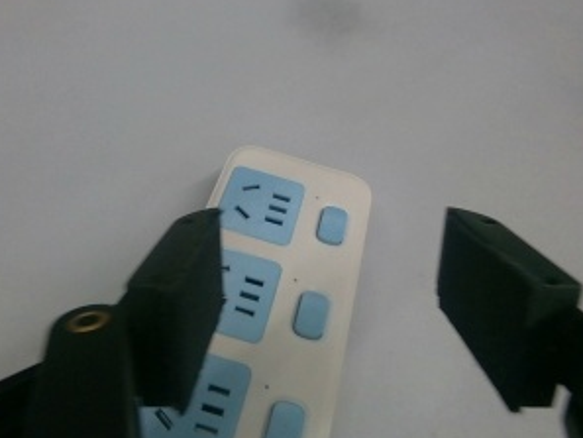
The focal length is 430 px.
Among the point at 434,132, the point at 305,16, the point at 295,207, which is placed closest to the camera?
the point at 295,207

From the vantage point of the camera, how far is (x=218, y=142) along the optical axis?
0.240 metres

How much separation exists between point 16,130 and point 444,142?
9.67 inches

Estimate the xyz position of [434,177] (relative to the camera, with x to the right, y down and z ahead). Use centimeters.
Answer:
(8.5, -2.4, 25.0)

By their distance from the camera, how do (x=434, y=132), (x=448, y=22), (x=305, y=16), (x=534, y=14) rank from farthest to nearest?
(x=534, y=14) → (x=448, y=22) → (x=305, y=16) → (x=434, y=132)

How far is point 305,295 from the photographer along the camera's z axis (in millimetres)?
174

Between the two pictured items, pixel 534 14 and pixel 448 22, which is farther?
pixel 534 14

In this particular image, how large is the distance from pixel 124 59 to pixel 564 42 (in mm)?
338

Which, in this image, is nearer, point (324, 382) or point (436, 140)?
point (324, 382)

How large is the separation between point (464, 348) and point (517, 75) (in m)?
0.217

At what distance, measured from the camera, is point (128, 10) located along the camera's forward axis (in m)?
0.285

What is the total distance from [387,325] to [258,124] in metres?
0.134

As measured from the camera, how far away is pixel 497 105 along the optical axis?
0.952 ft

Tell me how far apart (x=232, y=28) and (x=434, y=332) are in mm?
232

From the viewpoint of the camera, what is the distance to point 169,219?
0.212m

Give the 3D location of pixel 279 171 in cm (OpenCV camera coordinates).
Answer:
(-0.5, -2.2, 20.3)

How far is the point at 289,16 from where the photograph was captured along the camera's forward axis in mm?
307

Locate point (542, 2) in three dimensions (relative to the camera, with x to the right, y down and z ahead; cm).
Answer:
(22.0, -18.9, 36.5)

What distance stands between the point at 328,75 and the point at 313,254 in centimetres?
14.8

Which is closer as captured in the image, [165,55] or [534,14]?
[165,55]

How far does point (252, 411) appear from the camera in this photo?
0.150 metres

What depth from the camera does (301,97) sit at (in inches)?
10.54

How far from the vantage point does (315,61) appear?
286 mm
